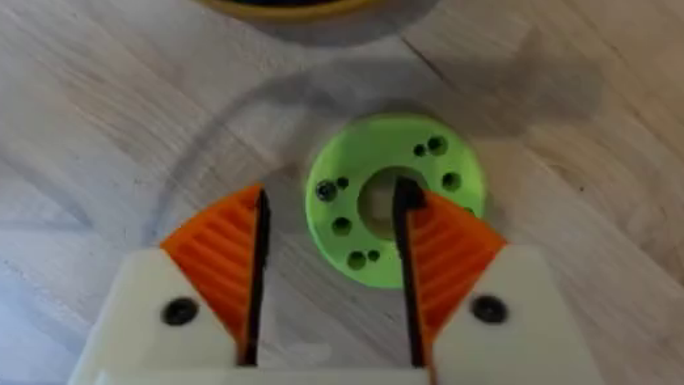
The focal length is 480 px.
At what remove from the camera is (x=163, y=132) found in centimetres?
24.8

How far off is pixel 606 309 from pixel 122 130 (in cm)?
27.4

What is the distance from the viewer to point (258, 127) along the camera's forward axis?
0.25 meters

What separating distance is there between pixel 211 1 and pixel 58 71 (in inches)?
5.65

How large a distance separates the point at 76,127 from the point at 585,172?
26.7 centimetres

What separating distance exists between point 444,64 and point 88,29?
184mm

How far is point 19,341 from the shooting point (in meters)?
0.26

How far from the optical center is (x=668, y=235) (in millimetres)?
260

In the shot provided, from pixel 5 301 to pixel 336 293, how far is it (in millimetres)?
182

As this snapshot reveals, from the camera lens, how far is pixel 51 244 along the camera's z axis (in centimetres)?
25.3

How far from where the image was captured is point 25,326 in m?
0.26

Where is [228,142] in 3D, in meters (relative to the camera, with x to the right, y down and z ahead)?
(-0.059, -0.026, 0.249)

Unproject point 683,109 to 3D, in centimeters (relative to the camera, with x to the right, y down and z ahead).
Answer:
(17.5, -4.3, 25.3)

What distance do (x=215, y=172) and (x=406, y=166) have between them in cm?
9.9

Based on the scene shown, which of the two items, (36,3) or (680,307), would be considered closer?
(36,3)

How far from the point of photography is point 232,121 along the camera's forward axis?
0.813ft

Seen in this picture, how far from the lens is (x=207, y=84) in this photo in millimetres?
246

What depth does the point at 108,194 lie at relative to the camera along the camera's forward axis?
0.822 feet

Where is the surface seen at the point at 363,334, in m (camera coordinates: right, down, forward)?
(0.012, 0.078, 0.262)
